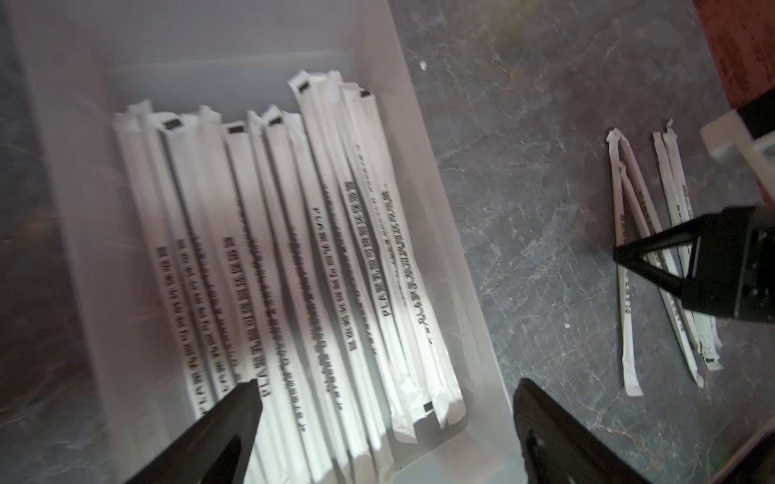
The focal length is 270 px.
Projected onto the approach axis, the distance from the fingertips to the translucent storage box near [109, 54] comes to 12.6 cm.
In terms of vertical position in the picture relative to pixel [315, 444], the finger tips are further up.
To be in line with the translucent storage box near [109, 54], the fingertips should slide 16.2 cm left.
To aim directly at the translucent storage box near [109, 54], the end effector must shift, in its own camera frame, up.
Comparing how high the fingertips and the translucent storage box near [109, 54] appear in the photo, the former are lower.
